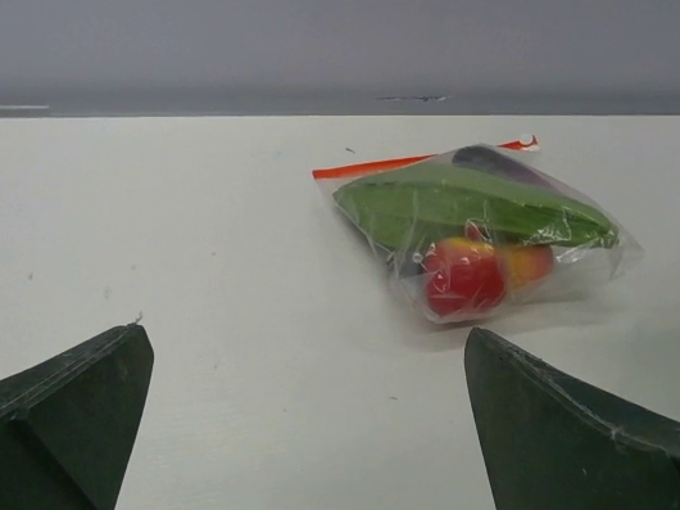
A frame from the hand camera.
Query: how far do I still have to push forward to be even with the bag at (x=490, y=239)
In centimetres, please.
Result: Counting only the direction the gripper points, the bag is ahead of the jaw tips by 24.1 cm.
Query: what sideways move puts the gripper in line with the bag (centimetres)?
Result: To line the gripper up with the bag, it needs to move 14.4 cm to the right.
